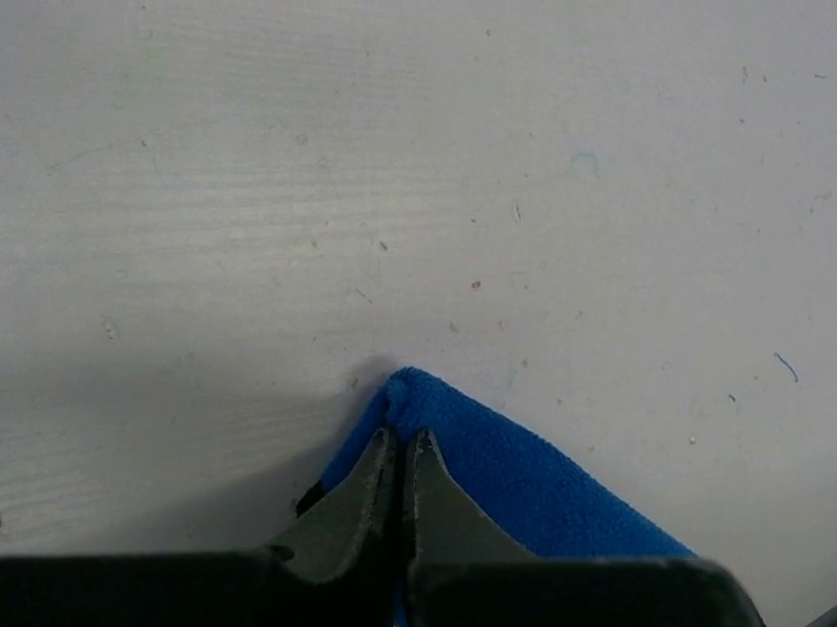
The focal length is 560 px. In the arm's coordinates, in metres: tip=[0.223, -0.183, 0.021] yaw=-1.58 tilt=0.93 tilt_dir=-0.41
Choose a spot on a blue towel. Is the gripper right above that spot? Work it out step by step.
Blue towel: pixel (522, 480)
Going straight down, the gripper lands at: (385, 430)
Offset right in the picture ≈ 0.031 m
Offset up in the picture ≈ -0.014 m
Picture right, in the arm's axes = (cos(yaw), sin(yaw)) = (cos(-1.58), sin(-1.58)) = (-0.009, -1.000)
Picture up, in the arm's axes = (-sin(yaw), cos(yaw)) = (1.000, -0.009)
Move = offset right · picture right + offset up · picture up = 0.031 · (-0.009, -1.000) + (-0.014) · (1.000, -0.009) = (-0.014, -0.031) m
New position = tip + move = (0.223, -0.183) + (-0.014, -0.031) = (0.209, -0.214) m
Distance to move = √((-0.014)² + (-0.031)²) = 0.034 m
Lined up (within 0.02 m)? 0.034 ≥ 0.02, so no
